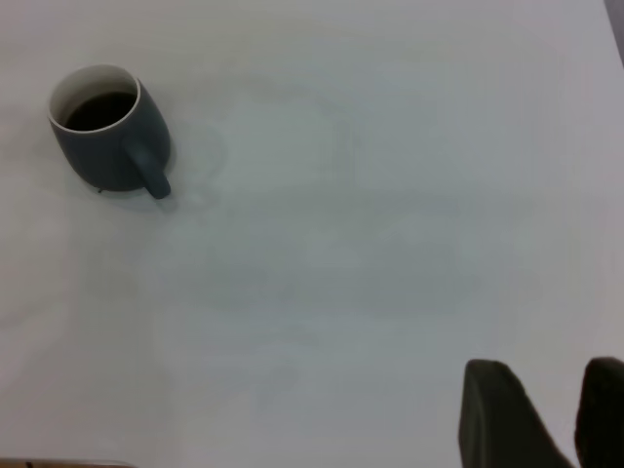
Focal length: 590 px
One statement says the dark coffee at column 109, row 107 is right of the image centre; another says it is left. Which should be accepted, the second or the first?
[A] the second [B] the first
Answer: A
Say the cup at column 85, row 114 is blown leftward. Does it drift toward the edge or the middle of the image?
[A] the edge [B] the middle
Answer: A
